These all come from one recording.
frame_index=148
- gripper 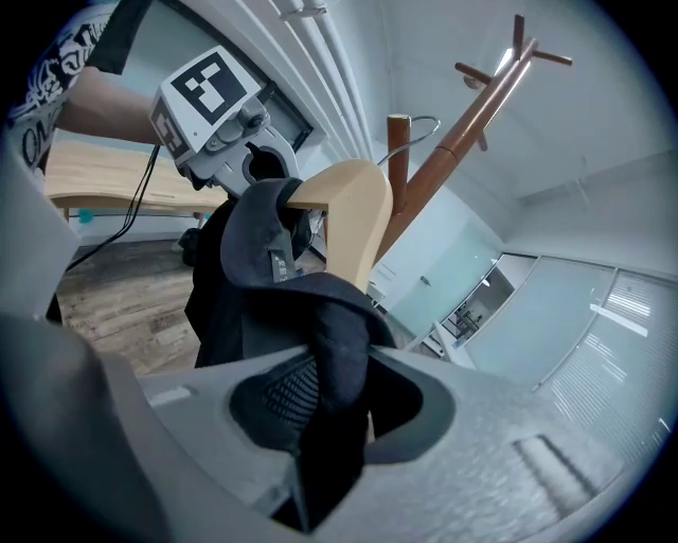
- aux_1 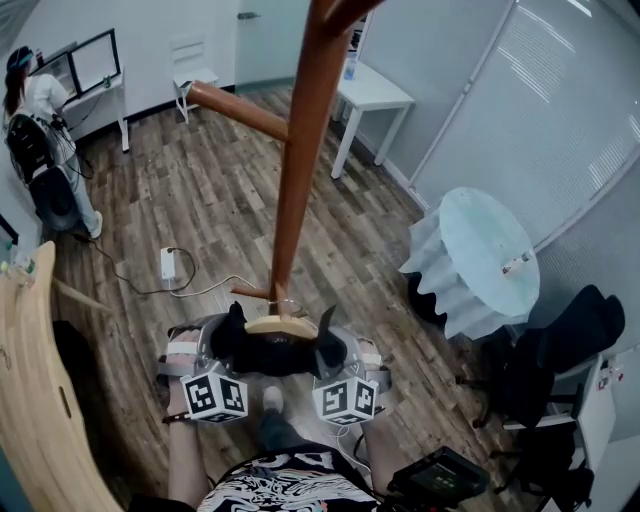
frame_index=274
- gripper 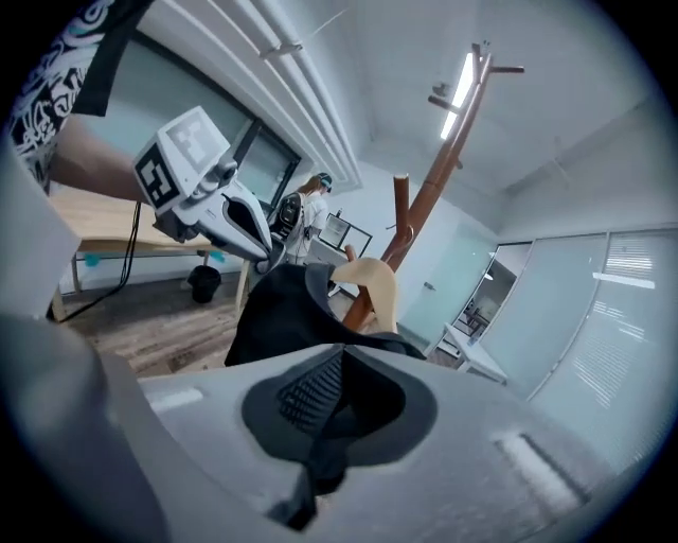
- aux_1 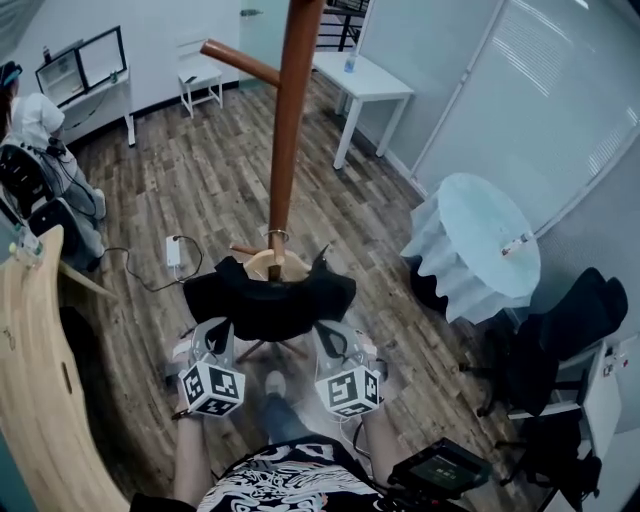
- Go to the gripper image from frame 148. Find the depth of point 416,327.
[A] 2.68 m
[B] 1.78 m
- A
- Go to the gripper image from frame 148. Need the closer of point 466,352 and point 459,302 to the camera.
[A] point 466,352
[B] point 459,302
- A
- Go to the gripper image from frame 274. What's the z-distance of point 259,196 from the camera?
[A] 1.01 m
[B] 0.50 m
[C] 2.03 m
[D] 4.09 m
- C
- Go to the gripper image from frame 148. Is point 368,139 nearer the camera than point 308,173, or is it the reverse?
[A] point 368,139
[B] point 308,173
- A
